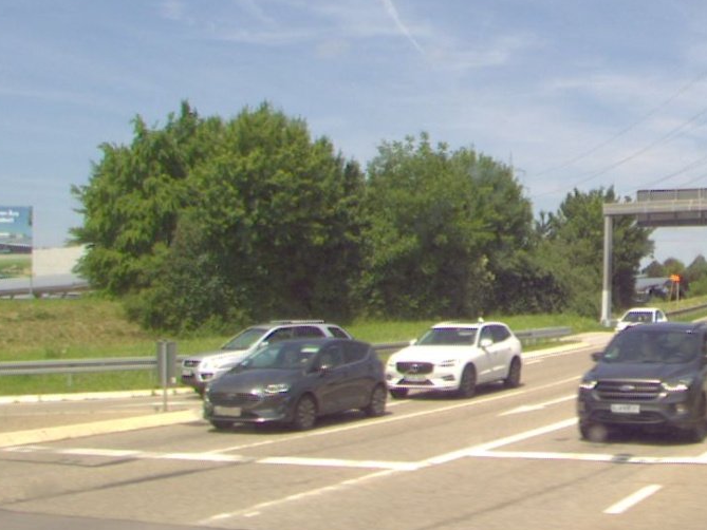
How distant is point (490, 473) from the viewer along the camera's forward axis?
11.5m

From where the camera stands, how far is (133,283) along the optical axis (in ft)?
143

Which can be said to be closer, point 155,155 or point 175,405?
point 175,405

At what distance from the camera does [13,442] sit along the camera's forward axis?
630 inches

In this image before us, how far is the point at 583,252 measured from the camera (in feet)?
200

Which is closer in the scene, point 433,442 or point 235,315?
point 433,442

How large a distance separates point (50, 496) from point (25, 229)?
40.7m

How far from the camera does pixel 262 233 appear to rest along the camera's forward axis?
4312cm

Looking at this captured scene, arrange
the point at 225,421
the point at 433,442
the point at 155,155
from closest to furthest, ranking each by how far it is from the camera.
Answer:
the point at 433,442 < the point at 225,421 < the point at 155,155

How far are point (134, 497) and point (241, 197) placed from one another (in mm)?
32556

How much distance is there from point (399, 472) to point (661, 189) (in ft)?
156

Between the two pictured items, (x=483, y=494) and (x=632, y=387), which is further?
(x=632, y=387)

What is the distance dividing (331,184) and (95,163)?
10.6 m

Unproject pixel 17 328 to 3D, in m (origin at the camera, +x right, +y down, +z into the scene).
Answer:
(-11.22, 2.18, 38.57)

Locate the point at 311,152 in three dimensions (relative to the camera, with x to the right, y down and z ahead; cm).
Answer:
(-157, -440, 4426)

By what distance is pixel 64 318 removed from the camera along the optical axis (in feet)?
132

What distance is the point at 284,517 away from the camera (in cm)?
922

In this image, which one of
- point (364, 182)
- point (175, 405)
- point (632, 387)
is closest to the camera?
point (632, 387)

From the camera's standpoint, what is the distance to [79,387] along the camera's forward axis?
2689 cm

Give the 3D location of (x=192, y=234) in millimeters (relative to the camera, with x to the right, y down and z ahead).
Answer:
(-5913, -1062, 41912)

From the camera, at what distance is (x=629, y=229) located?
6527 centimetres

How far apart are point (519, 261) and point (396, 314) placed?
391 inches

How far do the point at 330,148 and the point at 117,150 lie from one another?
9.92 m
